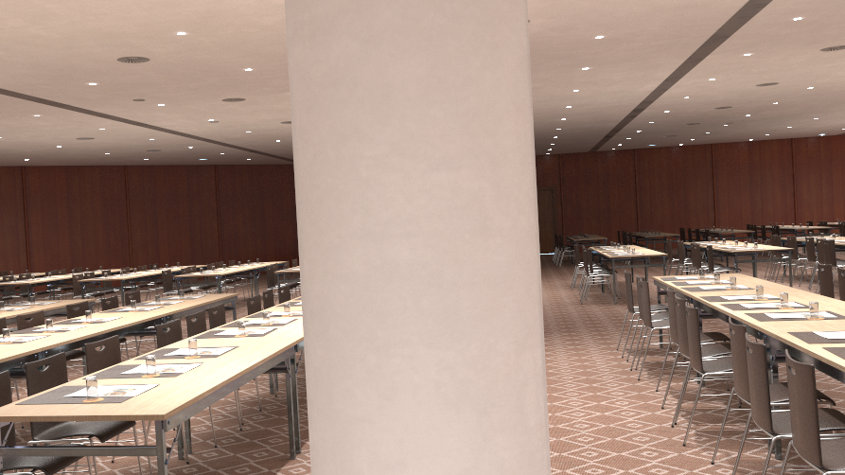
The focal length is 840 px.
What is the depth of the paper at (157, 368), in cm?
502.8
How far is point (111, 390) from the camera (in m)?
4.39
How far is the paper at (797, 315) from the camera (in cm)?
584.0
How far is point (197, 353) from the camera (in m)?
5.67
